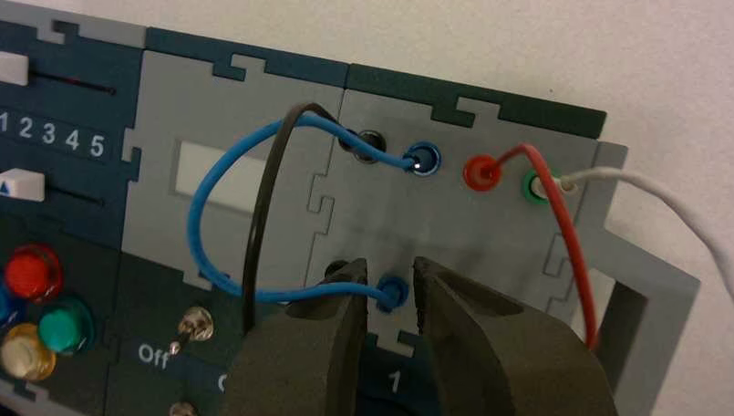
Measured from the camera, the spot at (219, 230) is 182 mm away.
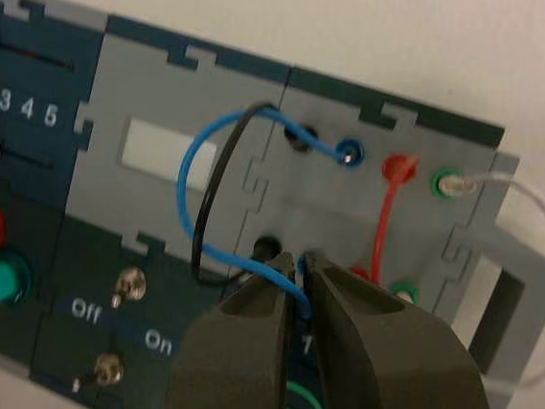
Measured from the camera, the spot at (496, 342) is 189 mm away.
